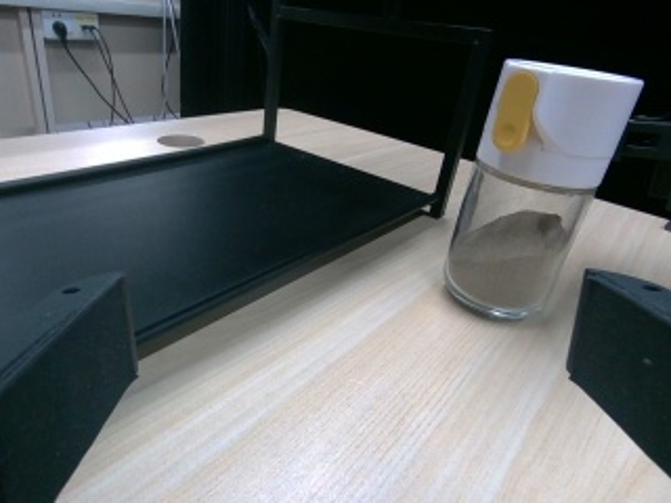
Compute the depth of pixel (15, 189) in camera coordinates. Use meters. The range from the camera to pixel (15, 189) is 0.294 m.
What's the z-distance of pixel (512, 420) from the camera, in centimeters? Relative to the camera, pixel (512, 420) sits at a depth of 19.1 cm.
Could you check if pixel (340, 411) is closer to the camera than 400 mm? yep
